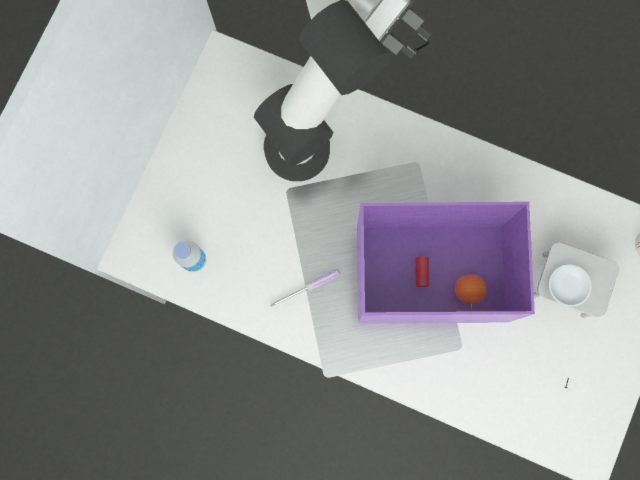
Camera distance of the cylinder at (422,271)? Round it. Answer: 1.6 m.
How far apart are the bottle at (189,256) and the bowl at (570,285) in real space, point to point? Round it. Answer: 0.7 m.
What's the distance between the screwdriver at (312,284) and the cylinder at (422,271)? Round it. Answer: 0.2 m.
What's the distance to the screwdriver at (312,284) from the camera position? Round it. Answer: 1.6 m.
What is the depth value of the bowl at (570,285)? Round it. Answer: 1.5 m.
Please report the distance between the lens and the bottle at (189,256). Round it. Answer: 1.5 m.
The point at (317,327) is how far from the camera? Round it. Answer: 1.6 m.
